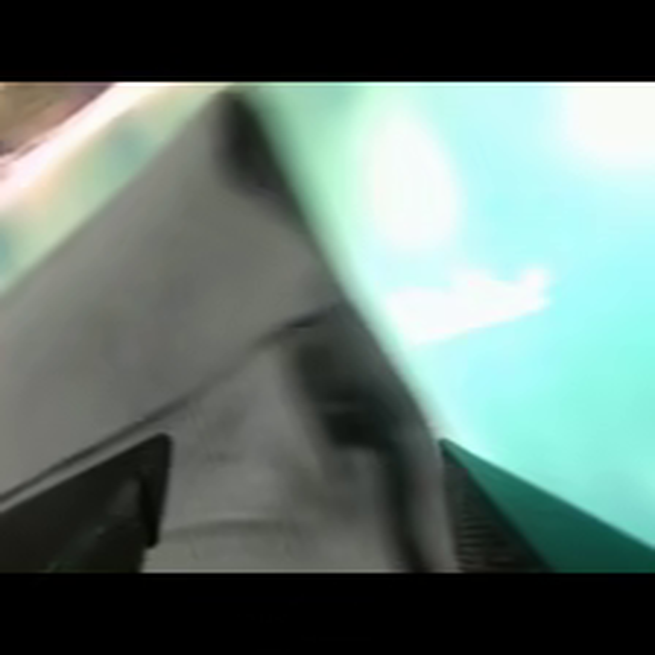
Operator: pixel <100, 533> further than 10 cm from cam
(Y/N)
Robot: Y
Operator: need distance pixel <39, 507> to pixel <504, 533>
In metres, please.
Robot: Estimated: 0.101 m.
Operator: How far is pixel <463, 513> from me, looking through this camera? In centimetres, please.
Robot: Its depth is about 17.4 cm.
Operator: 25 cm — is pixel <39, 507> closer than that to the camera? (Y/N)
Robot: Y
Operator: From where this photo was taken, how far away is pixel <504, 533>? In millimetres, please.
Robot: Somewhere near 149 mm.
